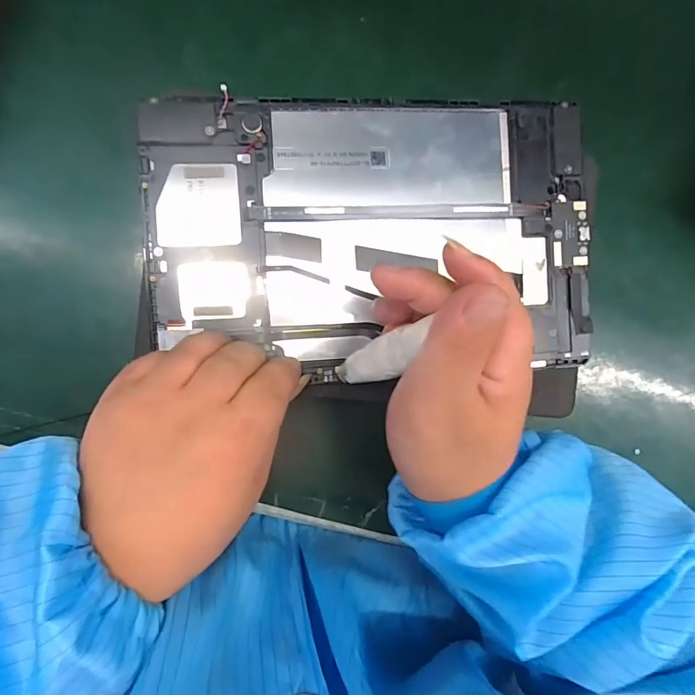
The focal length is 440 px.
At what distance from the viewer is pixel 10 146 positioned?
23.3 centimetres

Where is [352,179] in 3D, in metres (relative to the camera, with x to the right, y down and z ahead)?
(0.003, -0.090, 0.238)

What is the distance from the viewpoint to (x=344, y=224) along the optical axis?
9.40 inches

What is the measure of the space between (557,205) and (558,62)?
0.338 feet

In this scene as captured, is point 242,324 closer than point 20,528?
No

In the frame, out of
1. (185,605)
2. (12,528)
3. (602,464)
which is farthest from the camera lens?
(602,464)

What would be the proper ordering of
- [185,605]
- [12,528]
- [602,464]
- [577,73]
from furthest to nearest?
1. [577,73]
2. [602,464]
3. [185,605]
4. [12,528]

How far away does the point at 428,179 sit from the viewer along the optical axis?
0.24 m

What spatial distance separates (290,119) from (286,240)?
62 millimetres

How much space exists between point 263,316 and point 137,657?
151 mm

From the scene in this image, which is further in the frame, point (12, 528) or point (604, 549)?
point (604, 549)

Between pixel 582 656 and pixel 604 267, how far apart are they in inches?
8.81

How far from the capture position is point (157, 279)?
0.744 ft

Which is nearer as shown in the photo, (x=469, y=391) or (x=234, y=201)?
(x=469, y=391)

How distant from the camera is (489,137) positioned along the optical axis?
248mm

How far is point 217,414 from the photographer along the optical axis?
0.588ft

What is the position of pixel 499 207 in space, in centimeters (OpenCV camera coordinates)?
(8.5, -7.8, 24.7)

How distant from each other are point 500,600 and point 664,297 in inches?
8.93

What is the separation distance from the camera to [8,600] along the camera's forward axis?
148 millimetres

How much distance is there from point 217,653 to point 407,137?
0.860ft

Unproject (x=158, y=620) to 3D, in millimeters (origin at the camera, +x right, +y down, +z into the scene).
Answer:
(-73, 105, 171)

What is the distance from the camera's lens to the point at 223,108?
0.23 meters

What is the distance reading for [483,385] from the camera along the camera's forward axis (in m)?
0.17
